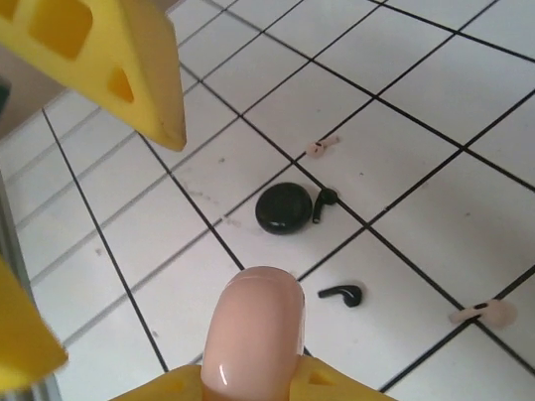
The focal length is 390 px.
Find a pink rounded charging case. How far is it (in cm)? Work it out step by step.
Position in the image: (253, 347)
Edge pixels: (203, 362), (292, 376)
Apparent size = √((292 − 203)² + (376 − 362)²) = 90 px
Real size ≈ 1.8 cm
Depth = focal length × real size ÷ apparent size = 390 × 1.8 ÷ 90 = 7.8 cm
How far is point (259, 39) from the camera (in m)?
0.486
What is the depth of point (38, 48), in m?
0.074
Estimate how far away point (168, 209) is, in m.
0.406
